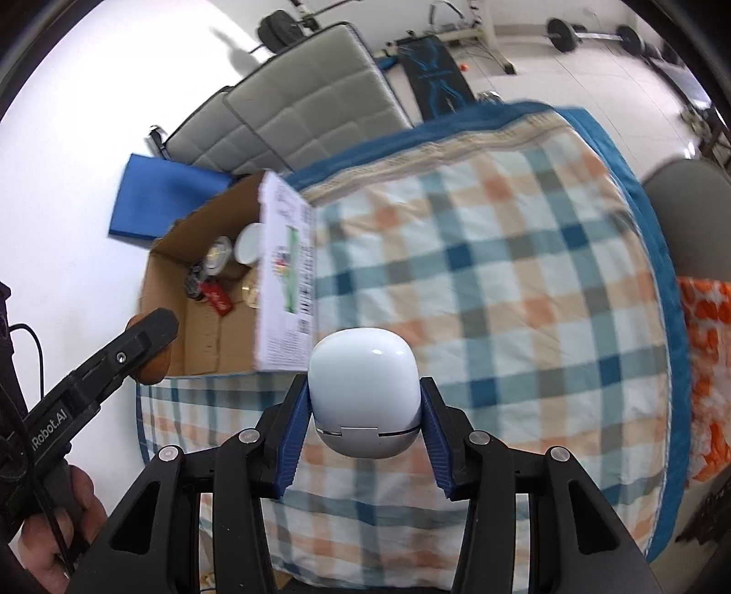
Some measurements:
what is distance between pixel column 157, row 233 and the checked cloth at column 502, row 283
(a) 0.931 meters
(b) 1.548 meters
a

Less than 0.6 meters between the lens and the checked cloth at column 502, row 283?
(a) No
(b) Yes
b

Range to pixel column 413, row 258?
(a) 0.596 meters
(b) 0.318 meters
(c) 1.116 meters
b

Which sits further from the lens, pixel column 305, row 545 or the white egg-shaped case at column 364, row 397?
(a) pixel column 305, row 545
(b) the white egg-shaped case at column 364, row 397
a

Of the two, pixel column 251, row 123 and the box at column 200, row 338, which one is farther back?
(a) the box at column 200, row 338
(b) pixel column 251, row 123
b

